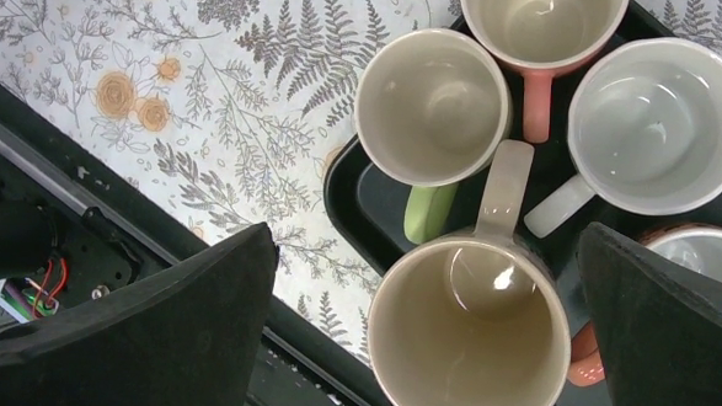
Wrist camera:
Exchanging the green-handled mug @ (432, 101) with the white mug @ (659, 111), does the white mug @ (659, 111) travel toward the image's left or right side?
left
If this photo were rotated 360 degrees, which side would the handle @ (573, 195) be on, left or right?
right
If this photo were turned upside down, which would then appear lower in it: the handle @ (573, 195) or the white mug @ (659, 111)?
the white mug
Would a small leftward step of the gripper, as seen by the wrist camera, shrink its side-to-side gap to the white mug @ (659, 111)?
no
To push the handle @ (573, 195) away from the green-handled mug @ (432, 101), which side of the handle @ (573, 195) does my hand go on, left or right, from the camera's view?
left
